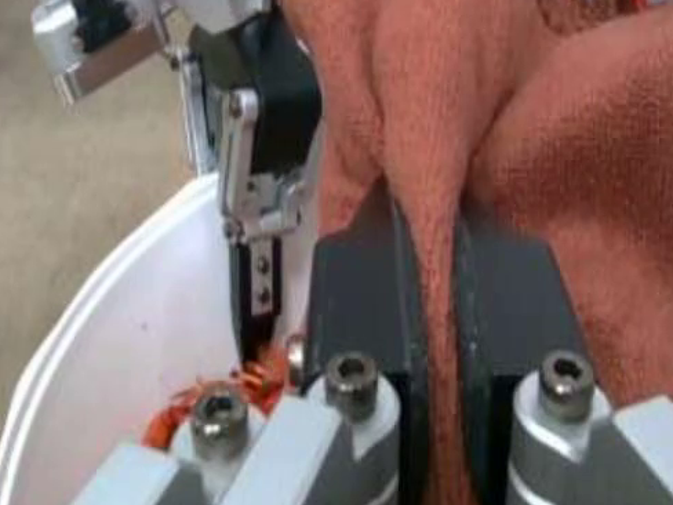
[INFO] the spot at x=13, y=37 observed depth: 64.3 inches
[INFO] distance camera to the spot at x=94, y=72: 9.1 inches
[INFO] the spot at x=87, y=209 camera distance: 50.3 inches
